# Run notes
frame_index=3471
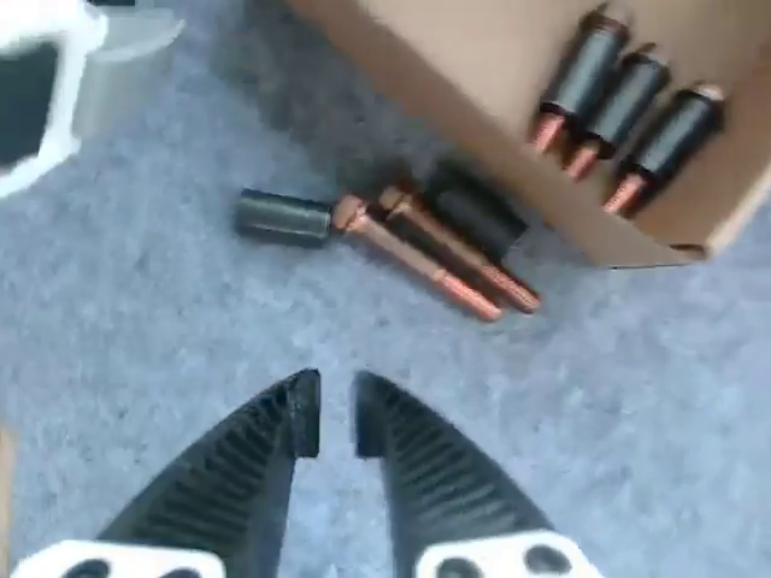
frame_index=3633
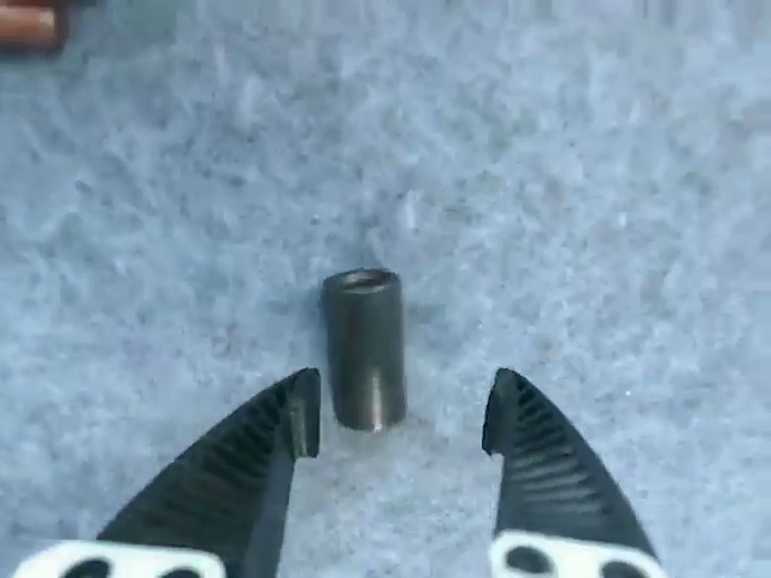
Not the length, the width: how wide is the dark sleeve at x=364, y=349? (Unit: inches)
0.7 inches.
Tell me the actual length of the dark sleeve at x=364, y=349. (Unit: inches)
1.5 inches.
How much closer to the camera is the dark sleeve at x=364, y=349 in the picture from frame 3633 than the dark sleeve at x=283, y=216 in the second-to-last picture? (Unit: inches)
3.3 inches.
